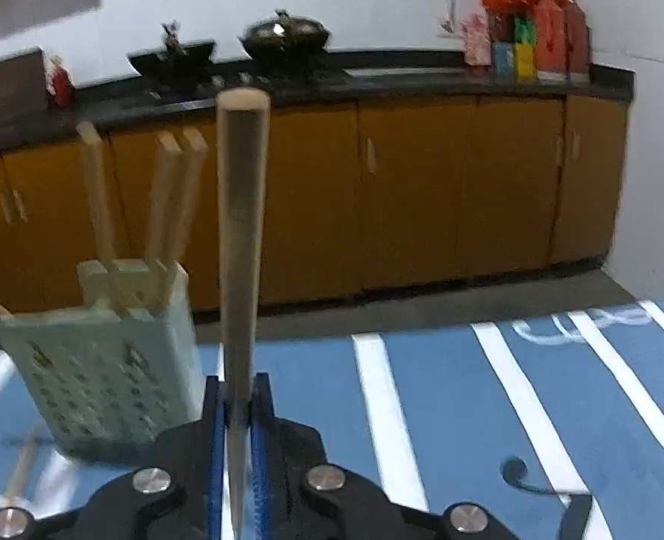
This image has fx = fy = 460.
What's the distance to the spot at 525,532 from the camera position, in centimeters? 26.5 cm
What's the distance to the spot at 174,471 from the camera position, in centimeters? 7.3 cm
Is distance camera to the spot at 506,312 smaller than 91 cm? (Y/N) N
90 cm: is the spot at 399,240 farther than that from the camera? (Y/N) Y
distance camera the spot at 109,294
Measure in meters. 0.306 m
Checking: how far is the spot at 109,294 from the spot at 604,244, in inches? 80.1 in
